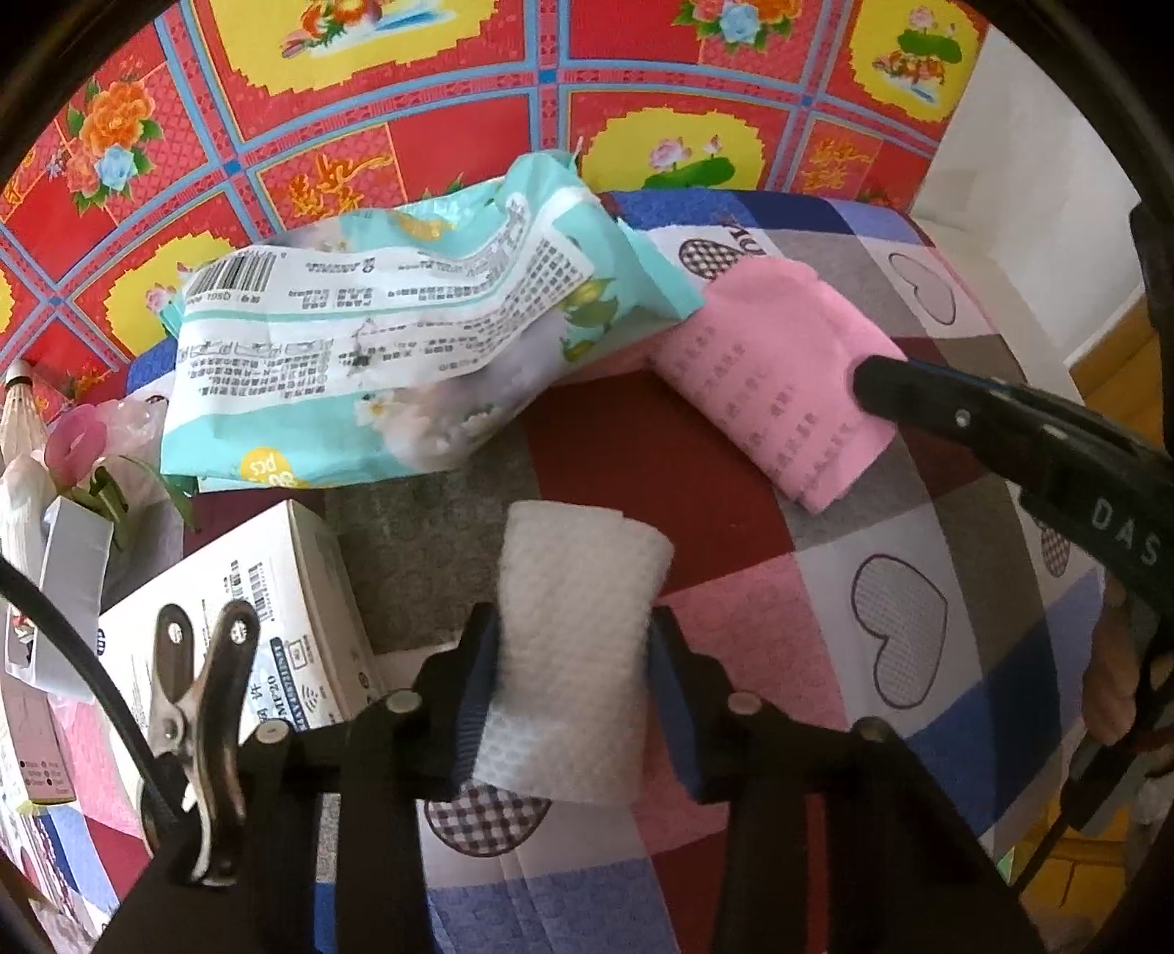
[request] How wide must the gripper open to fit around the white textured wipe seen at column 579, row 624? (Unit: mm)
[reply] Approx. 36 mm
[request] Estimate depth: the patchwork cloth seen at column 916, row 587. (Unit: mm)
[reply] Approx. 123 mm
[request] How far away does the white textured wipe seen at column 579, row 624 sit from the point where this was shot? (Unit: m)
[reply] Approx. 0.106 m
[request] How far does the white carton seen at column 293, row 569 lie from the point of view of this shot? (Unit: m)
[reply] Approx. 0.096 m
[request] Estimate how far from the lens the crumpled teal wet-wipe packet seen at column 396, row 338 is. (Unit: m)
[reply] Approx. 0.124 m
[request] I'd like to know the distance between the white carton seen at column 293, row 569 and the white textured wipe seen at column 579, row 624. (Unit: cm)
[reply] Approx. 7.3 cm
